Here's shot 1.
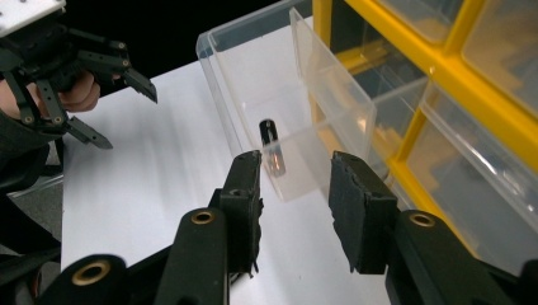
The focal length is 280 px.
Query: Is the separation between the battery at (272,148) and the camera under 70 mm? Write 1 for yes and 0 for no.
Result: 0
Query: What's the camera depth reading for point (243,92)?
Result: ~257 mm
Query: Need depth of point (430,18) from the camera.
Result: ~129 mm
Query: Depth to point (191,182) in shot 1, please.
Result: ~368 mm
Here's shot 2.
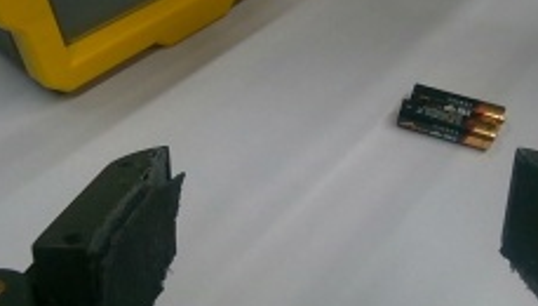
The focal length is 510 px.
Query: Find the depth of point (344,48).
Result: ~315 mm
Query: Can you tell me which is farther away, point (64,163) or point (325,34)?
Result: point (325,34)
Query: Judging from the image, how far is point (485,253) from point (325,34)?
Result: ~169 mm
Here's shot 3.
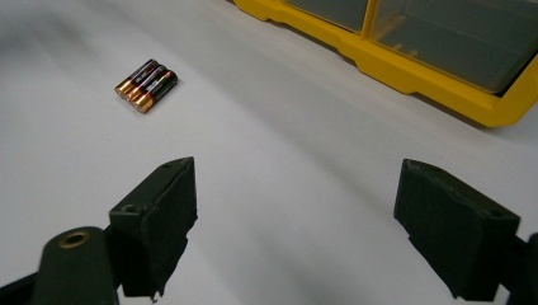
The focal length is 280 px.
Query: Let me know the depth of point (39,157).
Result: ~231 mm
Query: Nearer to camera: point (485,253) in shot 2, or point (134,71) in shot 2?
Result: point (485,253) in shot 2
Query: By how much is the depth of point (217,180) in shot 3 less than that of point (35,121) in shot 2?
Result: 70 mm
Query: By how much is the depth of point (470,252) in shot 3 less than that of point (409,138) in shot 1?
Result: 112 mm
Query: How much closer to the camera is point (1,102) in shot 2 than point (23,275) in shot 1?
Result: 119 mm
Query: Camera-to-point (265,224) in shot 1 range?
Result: ~322 mm
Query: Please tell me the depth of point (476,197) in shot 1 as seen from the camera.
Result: ~150 mm
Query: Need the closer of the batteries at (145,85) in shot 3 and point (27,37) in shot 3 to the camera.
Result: the batteries at (145,85) in shot 3
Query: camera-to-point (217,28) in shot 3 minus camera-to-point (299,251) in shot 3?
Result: ~160 mm
